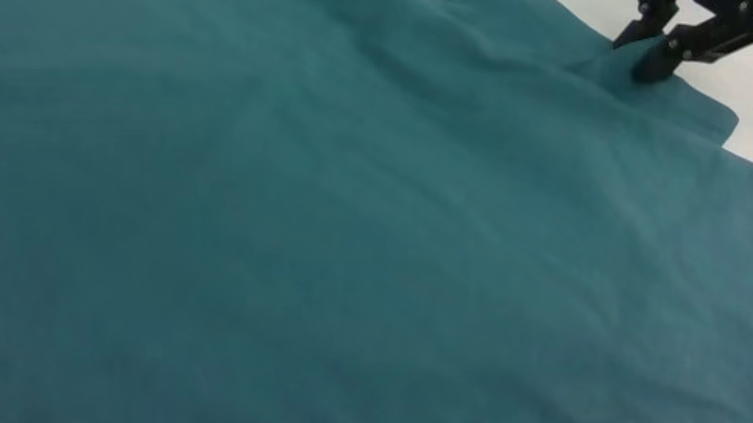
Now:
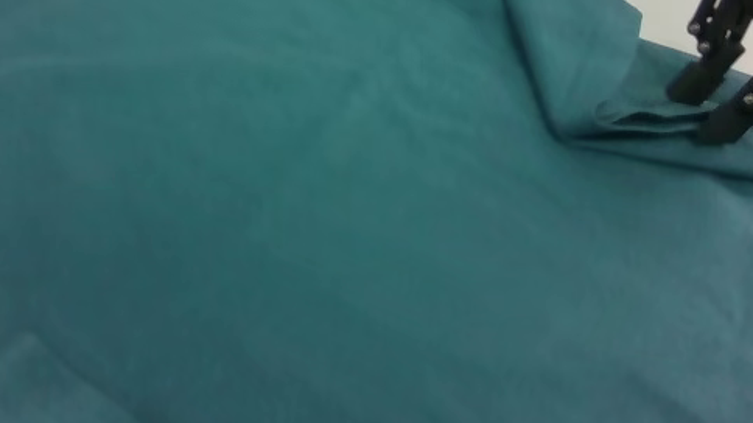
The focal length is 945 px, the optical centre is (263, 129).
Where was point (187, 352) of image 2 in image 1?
[71, 363]
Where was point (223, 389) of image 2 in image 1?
[105, 400]
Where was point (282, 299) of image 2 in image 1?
[170, 307]
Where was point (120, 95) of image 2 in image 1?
[14, 101]
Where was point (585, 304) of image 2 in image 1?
[468, 306]
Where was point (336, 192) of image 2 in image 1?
[230, 198]
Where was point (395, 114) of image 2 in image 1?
[293, 119]
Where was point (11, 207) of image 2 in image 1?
out of view
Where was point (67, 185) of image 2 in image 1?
out of view
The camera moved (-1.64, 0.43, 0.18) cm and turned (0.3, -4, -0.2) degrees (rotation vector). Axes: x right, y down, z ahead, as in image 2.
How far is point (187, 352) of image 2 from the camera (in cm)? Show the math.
Match in image 1: (71, 363)
Lens distortion: small
Corrected for the turn = (71, 363) rotated by (-0.3, 4, 0.2) degrees = (138, 365)
Disparity in x = 138 - 187 = -49 px
Pixels from centre = 138 - 263 = -125 px
Depth = (focal length * move right - pixels from centre * move ahead) / disparity = (945 * (-1.64) - (-125) * 0.18) / (-49) = (-1549.8 - (-22.5)) / (-49) = -1527.3 / (-49) = 31.2 cm
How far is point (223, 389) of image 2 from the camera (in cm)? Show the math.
Match in image 1: (105, 400)
Lens distortion: small
Corrected for the turn = (105, 400) rotated by (-0.3, 4, 0.2) degrees = (171, 402)
Disparity in x = 171 - 223 = -52 px
Pixels from centre = 171 - 263 = -92 px
Depth = (focal length * move right - pixels from centre * move ahead) / disparity = (945 * (-1.64) - (-92) * 0.18) / (-52) = (-1549.8 - (-16.56)) / (-52) = -1533.24 / (-52) = 29.5 cm
